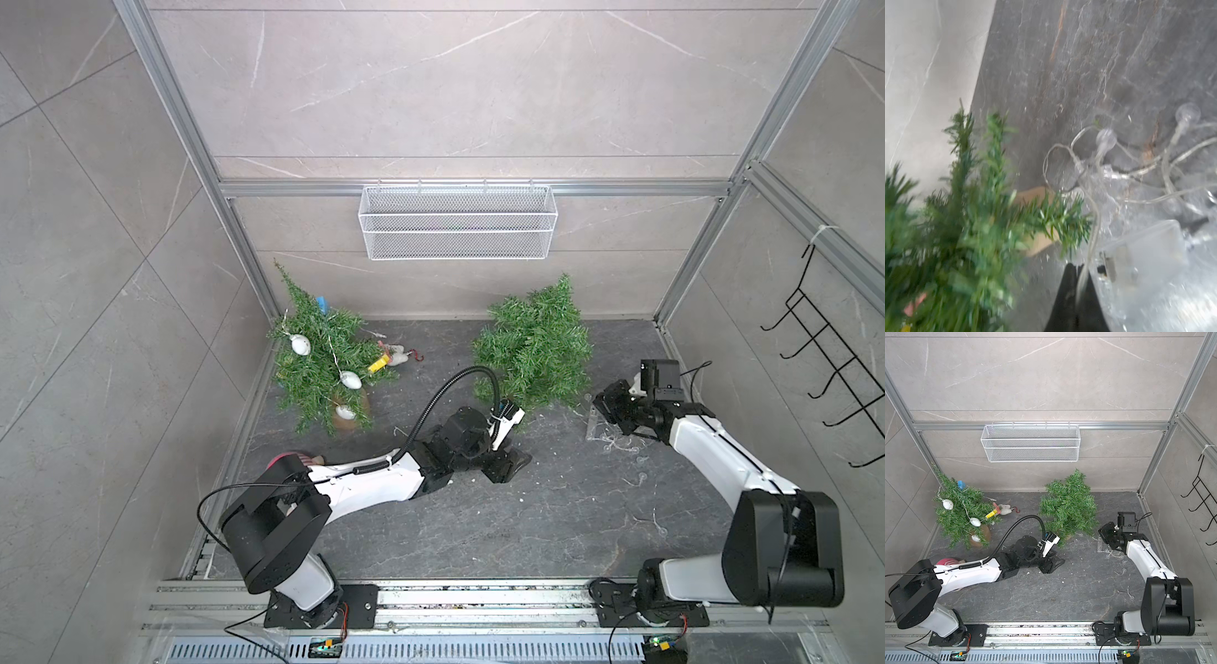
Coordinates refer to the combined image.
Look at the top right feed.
> How far is the spot at [1036, 31] from where the picture was taken? Round it.
0.26 metres from the camera.
> How far is the spot at [932, 95] from where the picture was taken? Round it.
0.43 metres from the camera.
> How far is the spot at [1194, 47] from where the picture was taken? Round it.
0.13 metres from the camera.
> How far is the spot at [1200, 256] from where the picture was taken? Round it.
0.14 metres from the camera.
